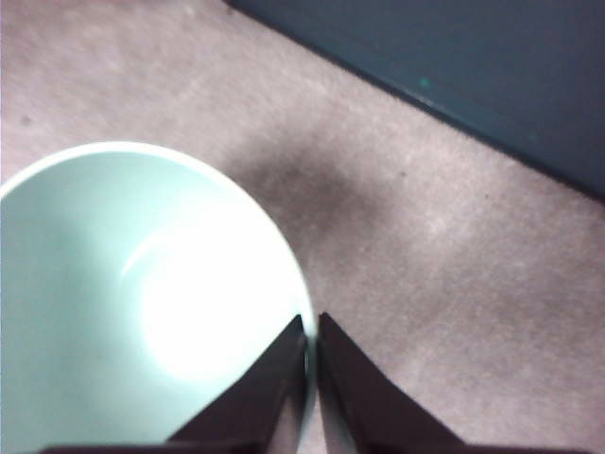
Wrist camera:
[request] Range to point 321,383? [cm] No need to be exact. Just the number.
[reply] 11
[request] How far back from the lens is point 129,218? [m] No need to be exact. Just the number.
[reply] 0.16
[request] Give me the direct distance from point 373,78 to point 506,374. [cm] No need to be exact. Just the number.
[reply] 13
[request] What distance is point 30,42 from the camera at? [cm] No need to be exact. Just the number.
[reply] 23
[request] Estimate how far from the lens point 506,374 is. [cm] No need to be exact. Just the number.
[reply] 16
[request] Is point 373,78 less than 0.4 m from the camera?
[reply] Yes.
